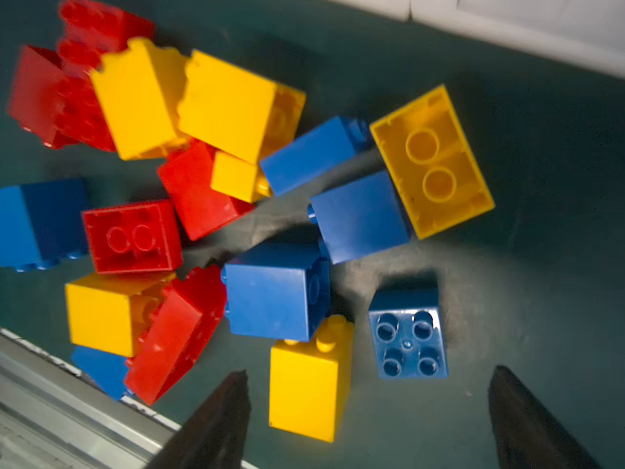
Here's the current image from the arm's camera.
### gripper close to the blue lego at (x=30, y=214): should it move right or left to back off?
Right.

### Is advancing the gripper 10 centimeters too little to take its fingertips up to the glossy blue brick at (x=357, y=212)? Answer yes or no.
No.

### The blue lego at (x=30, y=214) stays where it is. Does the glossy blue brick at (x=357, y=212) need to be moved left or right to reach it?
Left.

